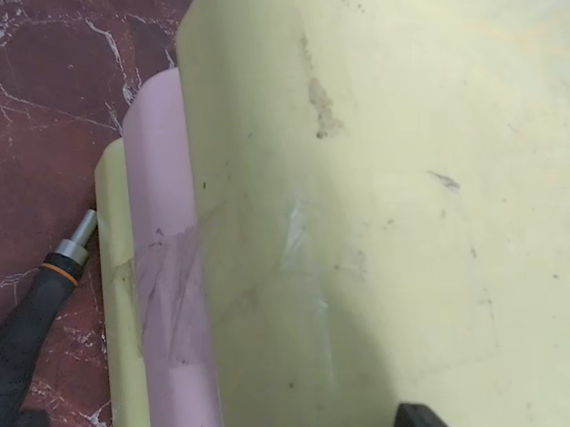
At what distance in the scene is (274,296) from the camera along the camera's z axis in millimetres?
117

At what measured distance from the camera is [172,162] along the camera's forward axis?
0.179 m

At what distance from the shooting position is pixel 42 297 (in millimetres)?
253

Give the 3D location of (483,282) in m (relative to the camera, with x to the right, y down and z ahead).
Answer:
(0.051, 0.016, 0.132)

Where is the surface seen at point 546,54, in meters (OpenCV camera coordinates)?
(0.096, -0.056, 0.182)

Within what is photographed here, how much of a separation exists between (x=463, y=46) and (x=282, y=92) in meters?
0.071

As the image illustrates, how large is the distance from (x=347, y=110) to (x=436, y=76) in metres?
0.038

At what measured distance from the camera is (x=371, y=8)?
0.137m

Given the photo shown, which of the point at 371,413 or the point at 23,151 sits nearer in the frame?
the point at 371,413

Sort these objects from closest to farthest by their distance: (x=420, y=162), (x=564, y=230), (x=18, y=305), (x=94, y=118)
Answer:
(x=420, y=162) < (x=564, y=230) < (x=18, y=305) < (x=94, y=118)

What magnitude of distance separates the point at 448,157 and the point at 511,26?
7.1 centimetres

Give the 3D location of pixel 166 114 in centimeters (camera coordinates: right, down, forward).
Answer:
(-5.0, -3.9, 18.3)

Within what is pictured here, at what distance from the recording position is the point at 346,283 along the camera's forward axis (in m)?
0.115

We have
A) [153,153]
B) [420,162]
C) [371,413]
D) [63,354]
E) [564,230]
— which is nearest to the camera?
[371,413]

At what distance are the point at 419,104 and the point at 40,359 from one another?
0.250 meters

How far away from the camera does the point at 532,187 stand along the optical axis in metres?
0.155

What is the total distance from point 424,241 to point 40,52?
300mm

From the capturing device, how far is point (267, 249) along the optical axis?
11.9 centimetres

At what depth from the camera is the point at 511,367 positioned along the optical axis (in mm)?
128

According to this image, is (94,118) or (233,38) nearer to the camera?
(233,38)

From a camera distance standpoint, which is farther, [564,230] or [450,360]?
[564,230]

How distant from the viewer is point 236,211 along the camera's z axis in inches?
5.00
